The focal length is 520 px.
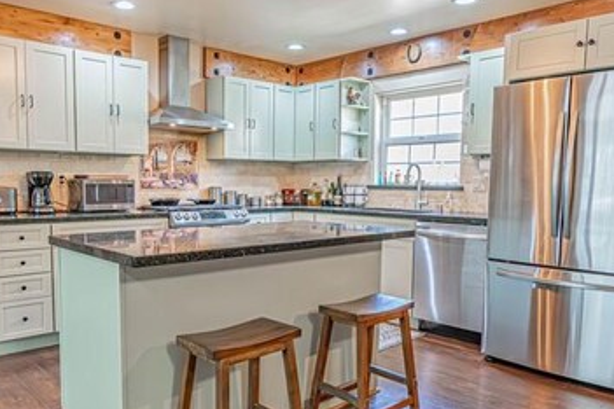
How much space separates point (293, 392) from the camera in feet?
6.55

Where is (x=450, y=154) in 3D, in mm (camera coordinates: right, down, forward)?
(1325, -458, 5026)

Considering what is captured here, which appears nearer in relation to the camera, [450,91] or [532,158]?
[532,158]

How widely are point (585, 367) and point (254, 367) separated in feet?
7.25

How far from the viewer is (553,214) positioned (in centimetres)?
332

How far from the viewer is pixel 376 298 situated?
262 cm

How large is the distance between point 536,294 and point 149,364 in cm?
251

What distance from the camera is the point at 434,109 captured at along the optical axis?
5151 millimetres

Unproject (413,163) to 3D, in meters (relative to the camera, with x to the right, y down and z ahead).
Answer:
(1.04, -0.40, 5.30)

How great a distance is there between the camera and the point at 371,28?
4.72 metres

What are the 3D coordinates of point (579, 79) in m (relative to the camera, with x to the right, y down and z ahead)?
(1.58, -0.72, 3.22)

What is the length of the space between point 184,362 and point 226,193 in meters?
3.51

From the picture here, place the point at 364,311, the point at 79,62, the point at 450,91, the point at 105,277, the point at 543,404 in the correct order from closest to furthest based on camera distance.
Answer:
1. the point at 105,277
2. the point at 364,311
3. the point at 543,404
4. the point at 79,62
5. the point at 450,91

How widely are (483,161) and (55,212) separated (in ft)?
11.7

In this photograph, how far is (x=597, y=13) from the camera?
154 inches

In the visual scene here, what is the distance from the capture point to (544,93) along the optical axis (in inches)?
132

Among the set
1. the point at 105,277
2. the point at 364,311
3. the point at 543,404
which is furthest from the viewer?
the point at 543,404

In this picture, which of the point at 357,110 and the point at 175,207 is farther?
the point at 357,110

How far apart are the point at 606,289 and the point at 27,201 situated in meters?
4.08

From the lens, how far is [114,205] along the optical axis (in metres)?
4.23

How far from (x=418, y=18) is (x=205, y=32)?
188 cm

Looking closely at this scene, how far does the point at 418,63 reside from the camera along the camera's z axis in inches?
198

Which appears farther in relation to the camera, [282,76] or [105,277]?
[282,76]
